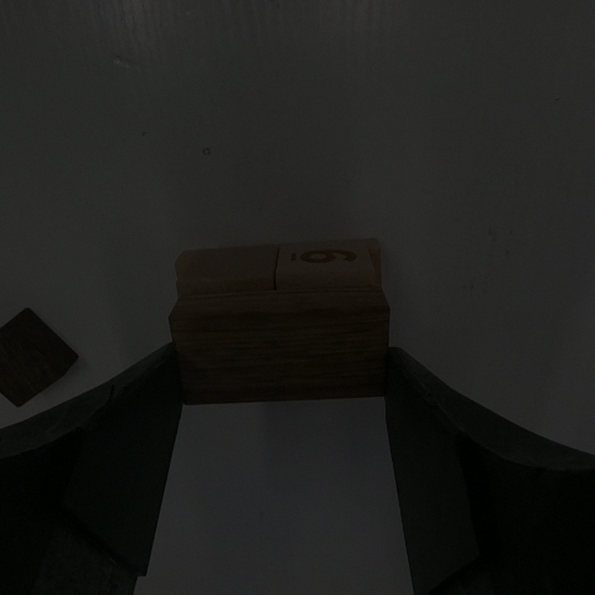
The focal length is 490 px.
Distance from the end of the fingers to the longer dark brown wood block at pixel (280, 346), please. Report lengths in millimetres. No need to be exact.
15 mm
